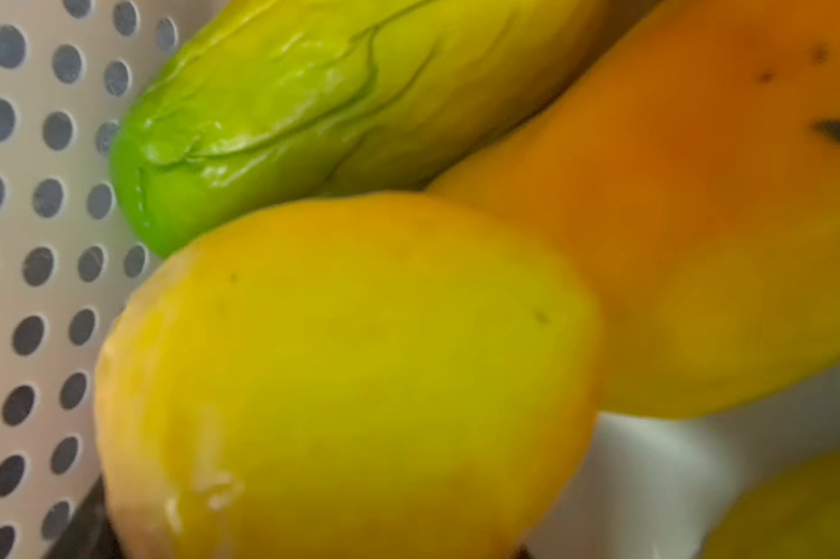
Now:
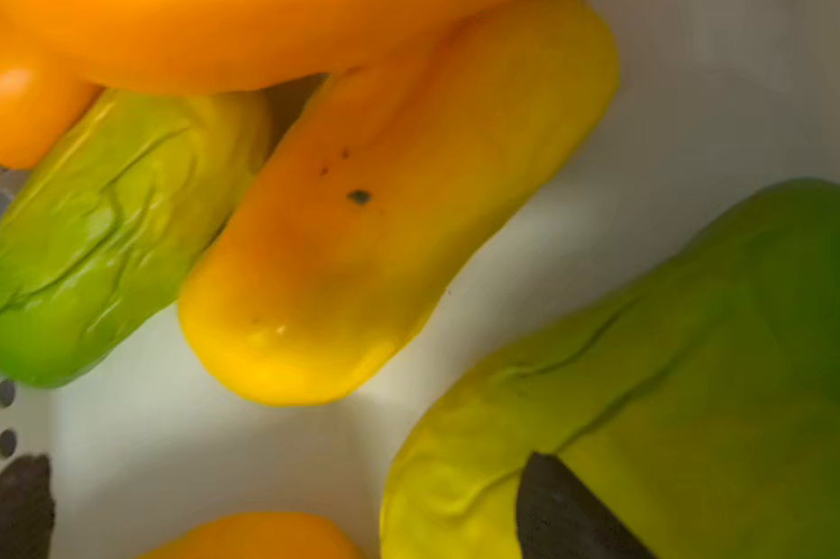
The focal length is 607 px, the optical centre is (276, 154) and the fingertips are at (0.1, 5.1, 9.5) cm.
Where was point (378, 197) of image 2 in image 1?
out of view
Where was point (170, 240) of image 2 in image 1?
[430, 133]
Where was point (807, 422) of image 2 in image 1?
out of view
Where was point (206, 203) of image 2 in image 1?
[497, 91]
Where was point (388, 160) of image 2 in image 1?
out of view
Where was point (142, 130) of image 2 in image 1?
out of view
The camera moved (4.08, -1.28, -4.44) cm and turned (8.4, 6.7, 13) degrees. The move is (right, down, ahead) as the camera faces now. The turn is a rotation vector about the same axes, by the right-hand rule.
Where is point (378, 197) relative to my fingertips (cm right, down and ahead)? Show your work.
Same point in image 1: out of view, so can't triangulate
Depth by eye: about 12.6 cm
Right of the camera = (x - centre x) * depth / focal length = (378 - 276) * 12.6 / 607 = 2.1 cm
Down from the camera = (y - centre y) * depth / focal length = (197 - 154) * 12.6 / 607 = 0.9 cm
Offset = (right, down, depth) - fingertips = (2.1, 0.9, 12.6) - (0.1, 5.1, 9.5) = (2.0, -4.2, 3.1) cm
Between the fingers? no
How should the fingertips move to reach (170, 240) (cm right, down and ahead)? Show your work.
Same point in image 1: (430, 133)
Lens distortion: small
Corrected for the turn = (430, 133) rotated by (-8.4, -6.7, -13) degrees = (359, 195)
Disparity in x = 359 - 170 = 189 px
Pixels from centre = 359 - 276 = 83 px
Depth = (focal length * move right - pixels from centre * move ahead) / disparity = (607 * 4.08 - 83 * (-4.44)) / 189 = (2476.56 - (-368.52)) / 189 = 2845.08 / 189 = 15.1 cm
Right of the camera = (x - centre x) * depth / focal length = (170 - 276) * 15.1 / 607 = -2.6 cm
Down from the camera = (y - centre y) * depth / focal length = (240 - 154) * 15.1 / 607 = 2.1 cm
Offset = (right, down, depth) - fingertips = (-2.6, 2.1, 15.1) - (0.1, 5.1, 9.5) = (-2.7, -3.0, 5.6) cm
Between the fingers? no
